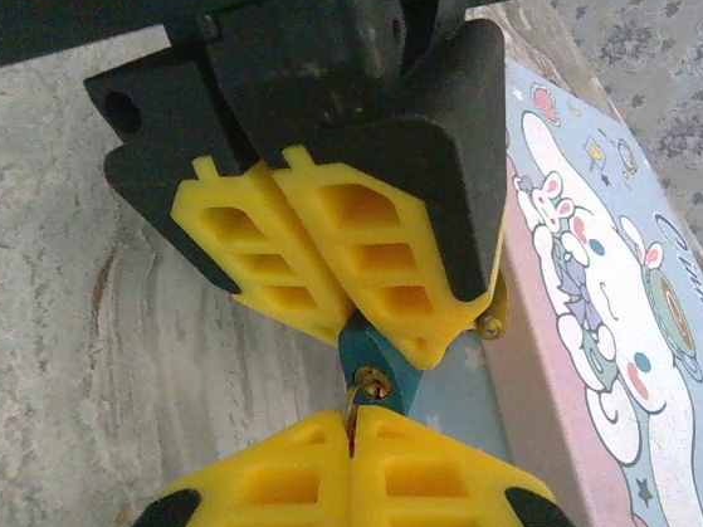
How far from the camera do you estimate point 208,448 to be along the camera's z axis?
13.2 centimetres

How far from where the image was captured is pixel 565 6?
0.532m

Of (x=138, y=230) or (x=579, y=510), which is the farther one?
(x=138, y=230)

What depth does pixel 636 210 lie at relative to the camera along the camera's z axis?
7.16 inches

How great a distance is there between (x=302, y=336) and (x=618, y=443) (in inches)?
3.69

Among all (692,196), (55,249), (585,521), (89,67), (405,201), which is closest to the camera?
(405,201)

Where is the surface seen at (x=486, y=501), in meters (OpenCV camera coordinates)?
(0.017, 0.030, 0.062)

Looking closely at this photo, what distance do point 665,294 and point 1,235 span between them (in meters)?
0.199

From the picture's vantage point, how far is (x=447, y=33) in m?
0.079

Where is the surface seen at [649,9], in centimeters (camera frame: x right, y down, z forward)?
(29.7, -25.3, 48.0)

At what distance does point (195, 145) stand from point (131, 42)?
134 mm

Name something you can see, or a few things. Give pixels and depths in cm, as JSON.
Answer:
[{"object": "brass key", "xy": [352, 413], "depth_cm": 9.0}]

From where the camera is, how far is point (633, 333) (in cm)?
13.9

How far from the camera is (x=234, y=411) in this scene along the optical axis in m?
0.140

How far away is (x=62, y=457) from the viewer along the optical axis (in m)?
0.112

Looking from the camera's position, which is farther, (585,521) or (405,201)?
(585,521)

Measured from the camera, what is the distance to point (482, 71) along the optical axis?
0.238 feet
